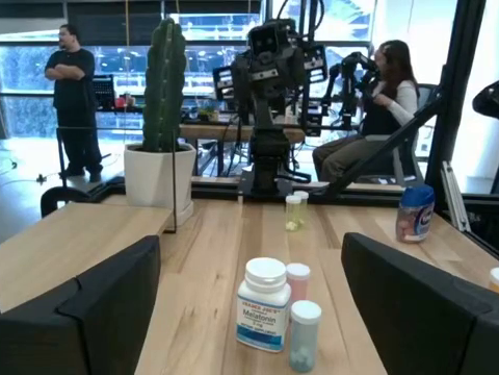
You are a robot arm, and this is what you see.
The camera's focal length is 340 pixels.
Input: Would the fingertips undershoot the white bottle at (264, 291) if the gripper advanced 200 millimetres? Return a boolean.
Output: False
Input: Would the white cap at (306, 310) be too far for the gripper if its fingertips can move just 100 millimetres? Return a boolean.
Output: True
Input: Hey, if I want the gripper to keep clear of the white bottle, should it head down or up in the picture?
Output: up
Input: hand right of the white bottle? Return a boolean.
Output: False
